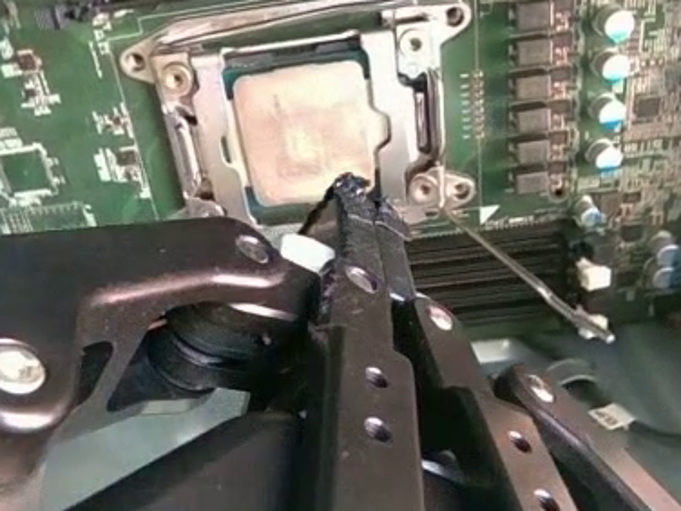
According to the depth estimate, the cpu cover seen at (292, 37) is 8.2 inches from the camera.
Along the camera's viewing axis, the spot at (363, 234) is 5.5 inches out.
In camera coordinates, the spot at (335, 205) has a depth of 6.0 inches.
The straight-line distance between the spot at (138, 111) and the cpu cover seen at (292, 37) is 2.1 inches.
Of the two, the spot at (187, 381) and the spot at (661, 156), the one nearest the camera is the spot at (187, 381).
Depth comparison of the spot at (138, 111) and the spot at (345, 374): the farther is the spot at (138, 111).
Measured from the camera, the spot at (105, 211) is 9.3 inches away.
